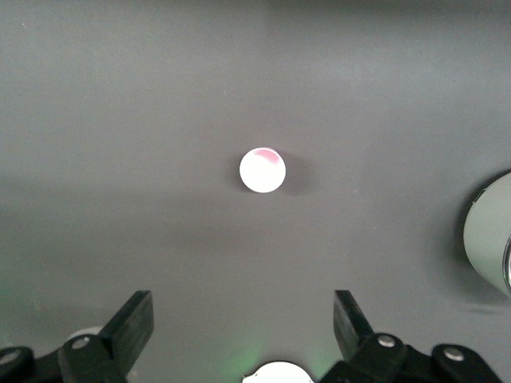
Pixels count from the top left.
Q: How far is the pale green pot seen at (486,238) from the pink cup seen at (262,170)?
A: Around 0.395 meters, point to point.
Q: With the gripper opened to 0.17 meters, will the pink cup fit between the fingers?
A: yes
